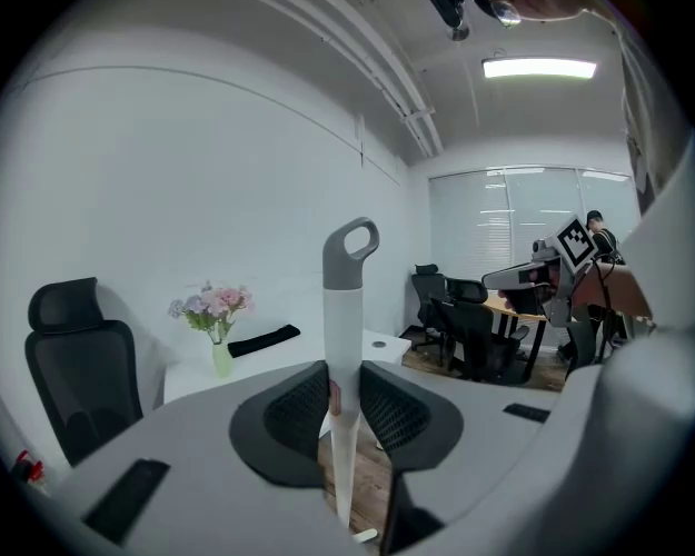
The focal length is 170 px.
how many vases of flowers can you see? there's one vase of flowers.
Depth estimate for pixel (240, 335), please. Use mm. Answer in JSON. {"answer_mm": 681}
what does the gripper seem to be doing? holding a long tool with a looped handle
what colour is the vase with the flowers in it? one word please green
